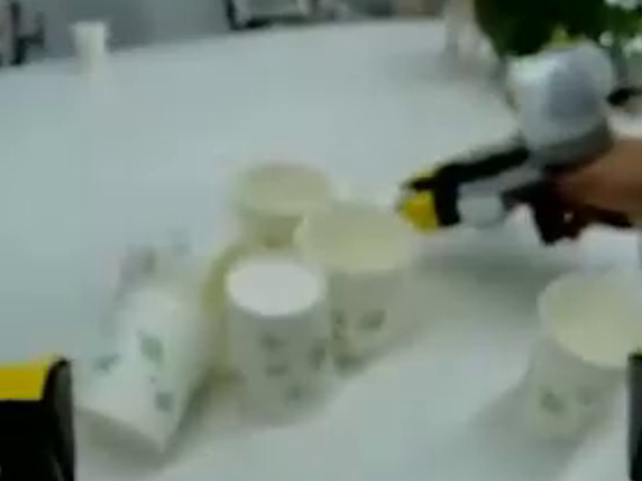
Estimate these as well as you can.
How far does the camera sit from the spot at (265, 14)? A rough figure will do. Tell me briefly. From the lens, the spot at (265, 14) is about 2.83 metres away.
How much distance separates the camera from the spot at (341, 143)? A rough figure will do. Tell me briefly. The spot at (341, 143) is at a depth of 0.61 metres.
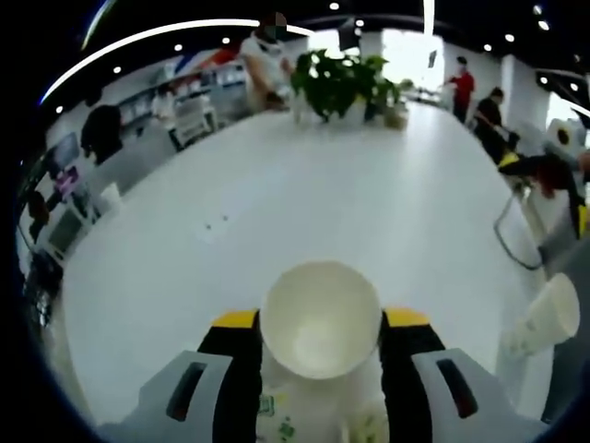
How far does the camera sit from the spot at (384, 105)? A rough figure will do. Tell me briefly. From the lens, the spot at (384, 105) is about 0.60 metres away.
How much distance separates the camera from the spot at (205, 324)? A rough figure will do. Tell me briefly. The spot at (205, 324) is at a depth of 0.18 metres.
